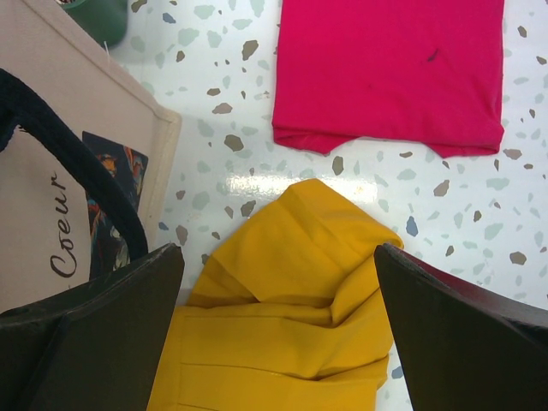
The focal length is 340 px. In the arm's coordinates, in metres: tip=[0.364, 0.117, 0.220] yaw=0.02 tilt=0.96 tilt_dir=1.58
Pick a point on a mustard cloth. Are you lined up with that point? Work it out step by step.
Mustard cloth: at (282, 329)
Where the gripper would land, going straight down: (275, 245)
Error right in the image ≈ 0.007 m
Error up in the image ≈ -0.075 m
Image right, in the arm's axes = (cos(yaw), sin(yaw)) = (cos(0.02), sin(0.02)) = (1.000, 0.020)
Image up, in the arm's axes = (-sin(yaw), cos(yaw)) = (-0.020, 1.000)
Move = error right × image right + error up × image up = 0.007 × (1.000, 0.020) + (-0.075) × (-0.020, 1.000) = (0.009, -0.075) m
New position = tip + move = (0.364, 0.117) + (0.009, -0.075) = (0.373, 0.042) m
Length of the move = √(0.009² + (-0.075)²) = 0.076 m
Lined up (within 0.02 m)? 0.076 ≥ 0.02, so no
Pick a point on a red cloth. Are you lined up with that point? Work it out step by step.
Red cloth: at (379, 68)
Where the gripper would land, going straight down: (275, 245)
Error right in the image ≈ 0.108 m
Error up in the image ≈ 0.181 m
Image right, in the arm's axes = (cos(yaw), sin(yaw)) = (cos(0.02), sin(0.02)) = (1.000, 0.020)
Image up, in the arm's axes = (-sin(yaw), cos(yaw)) = (-0.020, 1.000)
Move = error right × image right + error up × image up = 0.108 × (1.000, 0.020) + 0.181 × (-0.020, 1.000) = (0.104, 0.183) m
New position = tip + move = (0.364, 0.117) + (0.104, 0.183) = (0.468, 0.300) m
Length of the move = √(0.104² + 0.183²) = 0.210 m
Lined up (within 0.02 m)? 0.210 ≥ 0.02, so no
